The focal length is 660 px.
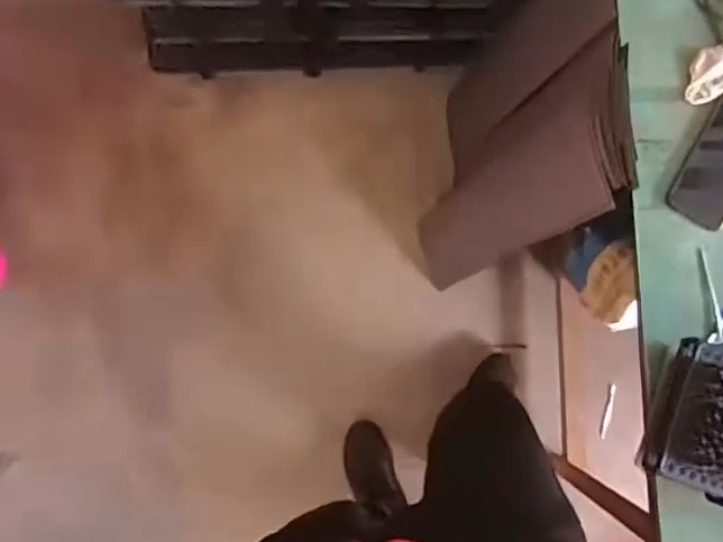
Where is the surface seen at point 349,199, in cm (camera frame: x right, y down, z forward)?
(-1.5, -14.4, 137.3)

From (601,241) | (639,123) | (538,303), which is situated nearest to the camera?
(639,123)

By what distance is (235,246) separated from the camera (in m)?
1.387

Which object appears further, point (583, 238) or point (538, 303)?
point (538, 303)

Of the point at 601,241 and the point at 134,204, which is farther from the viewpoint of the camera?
the point at 134,204

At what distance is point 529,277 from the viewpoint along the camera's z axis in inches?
52.03

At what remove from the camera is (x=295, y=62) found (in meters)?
1.365

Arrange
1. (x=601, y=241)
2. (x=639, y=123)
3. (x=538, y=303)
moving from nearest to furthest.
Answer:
(x=639, y=123) → (x=601, y=241) → (x=538, y=303)

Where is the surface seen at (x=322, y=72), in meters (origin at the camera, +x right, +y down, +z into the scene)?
(-0.071, -0.416, 1.438)

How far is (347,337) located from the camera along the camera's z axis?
1.338m

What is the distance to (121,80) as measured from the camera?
1.398m

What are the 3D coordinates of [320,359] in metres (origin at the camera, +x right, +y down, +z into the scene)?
(-0.073, 0.177, 1.350)

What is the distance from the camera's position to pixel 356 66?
4.663 feet

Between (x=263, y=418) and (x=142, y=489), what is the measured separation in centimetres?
25.8

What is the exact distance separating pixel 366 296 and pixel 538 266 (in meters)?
0.349

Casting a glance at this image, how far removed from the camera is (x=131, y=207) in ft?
4.557

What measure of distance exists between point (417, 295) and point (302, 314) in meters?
0.232

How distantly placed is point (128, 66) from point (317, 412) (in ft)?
2.511

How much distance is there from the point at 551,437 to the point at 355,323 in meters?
0.453

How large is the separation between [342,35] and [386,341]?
1.889 feet

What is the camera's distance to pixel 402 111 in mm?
1386

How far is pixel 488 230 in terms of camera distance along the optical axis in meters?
1.233
